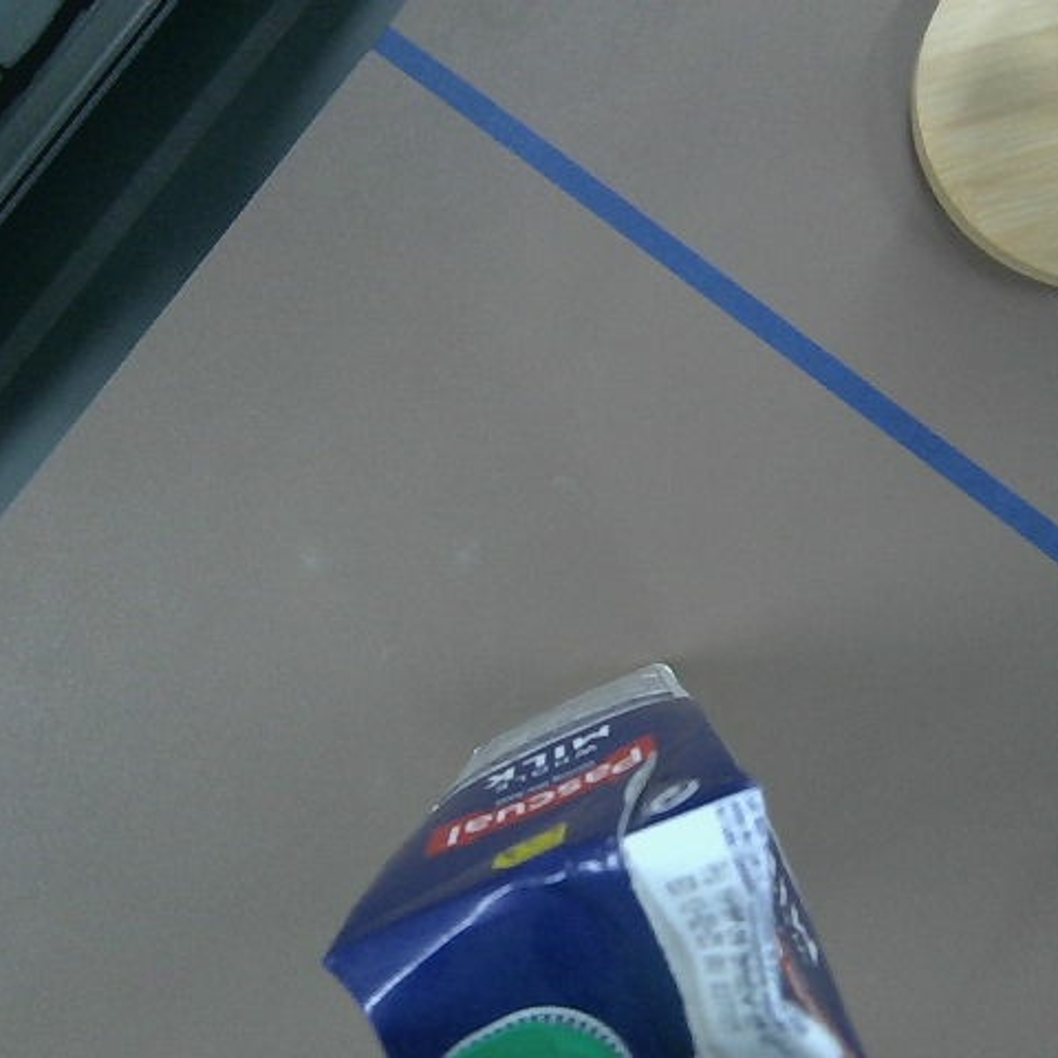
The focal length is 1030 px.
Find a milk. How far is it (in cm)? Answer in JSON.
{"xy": [591, 913], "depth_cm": 14.9}
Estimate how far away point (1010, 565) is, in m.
0.338
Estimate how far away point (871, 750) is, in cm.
33.6
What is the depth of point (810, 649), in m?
0.338
